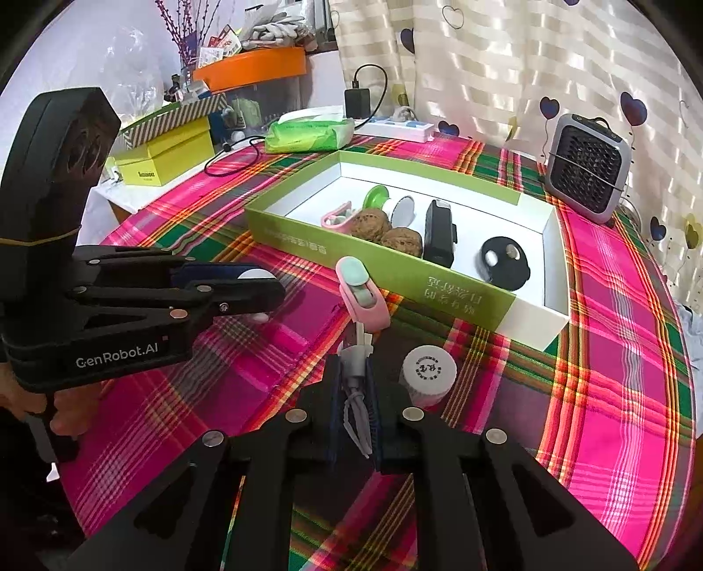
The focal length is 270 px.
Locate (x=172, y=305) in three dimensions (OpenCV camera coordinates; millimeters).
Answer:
(-73, 4, 94)

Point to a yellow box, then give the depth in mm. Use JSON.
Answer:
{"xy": [164, 160], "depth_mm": 372}

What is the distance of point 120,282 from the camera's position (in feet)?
0.37

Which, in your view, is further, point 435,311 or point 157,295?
point 435,311

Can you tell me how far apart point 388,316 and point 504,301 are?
0.07 meters

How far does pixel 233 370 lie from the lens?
0.15 metres

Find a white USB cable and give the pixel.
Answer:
[357, 395]

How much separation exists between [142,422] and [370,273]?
18.2cm

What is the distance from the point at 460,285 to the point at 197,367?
0.17 meters

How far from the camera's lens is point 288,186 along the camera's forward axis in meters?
0.24

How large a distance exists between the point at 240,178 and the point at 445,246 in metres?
0.31

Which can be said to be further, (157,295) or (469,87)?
(469,87)

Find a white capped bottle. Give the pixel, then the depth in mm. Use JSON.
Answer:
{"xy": [428, 371], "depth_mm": 122}

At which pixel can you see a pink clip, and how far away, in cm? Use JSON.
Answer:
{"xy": [362, 294], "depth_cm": 15.3}

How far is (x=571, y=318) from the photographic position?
0.503 ft

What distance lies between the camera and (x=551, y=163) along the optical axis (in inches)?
10.52

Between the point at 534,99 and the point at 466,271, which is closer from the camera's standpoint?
the point at 466,271

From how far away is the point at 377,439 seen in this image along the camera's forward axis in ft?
0.24

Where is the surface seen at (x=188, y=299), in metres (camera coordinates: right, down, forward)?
(-0.068, 0.002, 0.098)

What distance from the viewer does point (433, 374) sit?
0.12 metres

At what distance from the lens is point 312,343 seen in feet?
0.52
